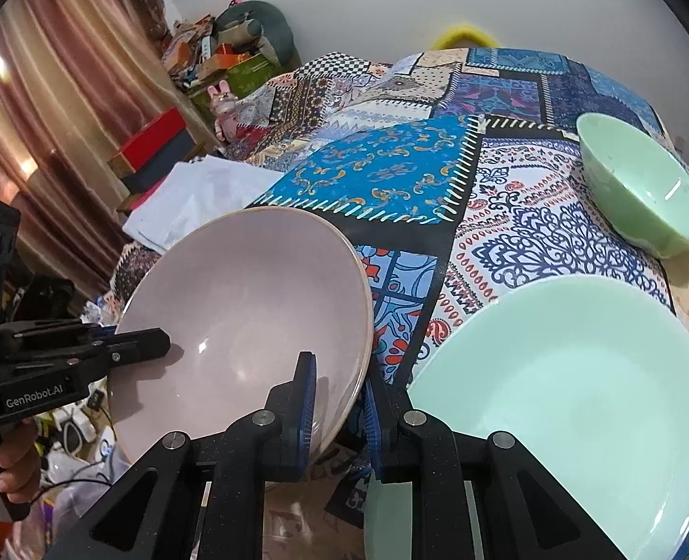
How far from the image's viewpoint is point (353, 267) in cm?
12.8

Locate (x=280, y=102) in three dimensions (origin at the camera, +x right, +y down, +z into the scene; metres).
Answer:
(-0.194, -0.559, 0.777)

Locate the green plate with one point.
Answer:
[578,394]

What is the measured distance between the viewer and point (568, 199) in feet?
0.528

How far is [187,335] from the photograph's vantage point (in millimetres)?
171

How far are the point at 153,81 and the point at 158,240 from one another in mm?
1255

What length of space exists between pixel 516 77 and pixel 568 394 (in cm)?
65.3

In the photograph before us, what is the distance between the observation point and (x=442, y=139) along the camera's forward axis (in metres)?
0.257

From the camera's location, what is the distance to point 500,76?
452mm

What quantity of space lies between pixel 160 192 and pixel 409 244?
0.726 metres

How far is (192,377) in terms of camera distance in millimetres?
159

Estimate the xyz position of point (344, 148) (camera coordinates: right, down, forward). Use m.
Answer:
(0.000, -0.138, 0.285)

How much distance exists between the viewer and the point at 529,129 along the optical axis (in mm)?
220

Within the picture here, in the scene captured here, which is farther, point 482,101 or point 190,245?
point 482,101

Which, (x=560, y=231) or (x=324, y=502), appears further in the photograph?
(x=560, y=231)

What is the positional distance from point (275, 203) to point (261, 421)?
0.712ft

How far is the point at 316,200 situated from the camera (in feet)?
0.792

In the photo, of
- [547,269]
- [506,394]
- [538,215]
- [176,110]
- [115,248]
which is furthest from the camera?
[115,248]
